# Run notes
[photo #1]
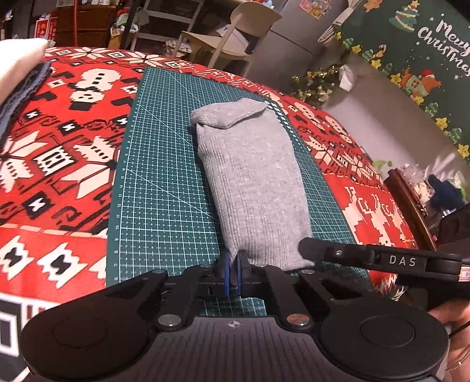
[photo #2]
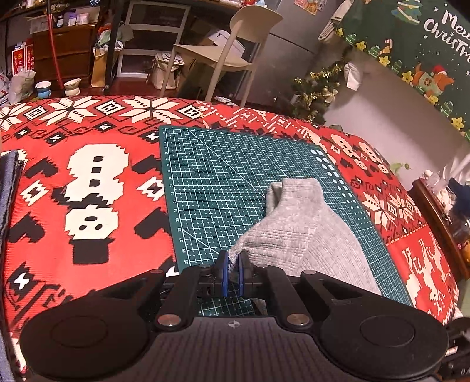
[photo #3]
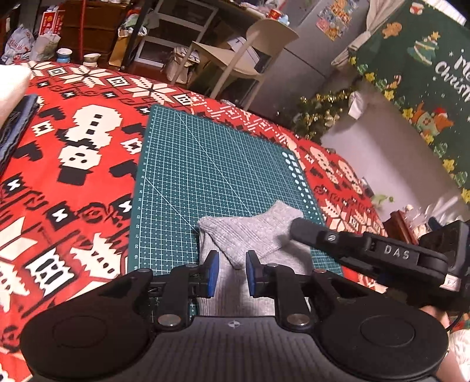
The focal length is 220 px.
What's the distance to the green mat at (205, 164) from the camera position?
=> 28.5 cm
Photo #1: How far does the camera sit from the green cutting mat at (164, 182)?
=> 19.5 cm
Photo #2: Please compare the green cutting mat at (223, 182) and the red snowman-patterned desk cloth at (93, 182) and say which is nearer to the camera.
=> the red snowman-patterned desk cloth
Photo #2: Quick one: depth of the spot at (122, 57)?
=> 123.7 cm
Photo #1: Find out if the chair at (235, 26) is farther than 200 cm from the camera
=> no
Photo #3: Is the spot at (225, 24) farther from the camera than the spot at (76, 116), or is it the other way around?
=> the spot at (225, 24)
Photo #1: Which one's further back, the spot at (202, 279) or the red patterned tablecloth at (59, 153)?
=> the red patterned tablecloth at (59, 153)
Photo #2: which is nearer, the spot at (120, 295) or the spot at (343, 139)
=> the spot at (120, 295)
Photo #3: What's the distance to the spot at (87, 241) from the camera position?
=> 15.3 cm
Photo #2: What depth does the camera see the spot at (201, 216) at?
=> 19.9 cm
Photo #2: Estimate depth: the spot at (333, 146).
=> 42.5 cm
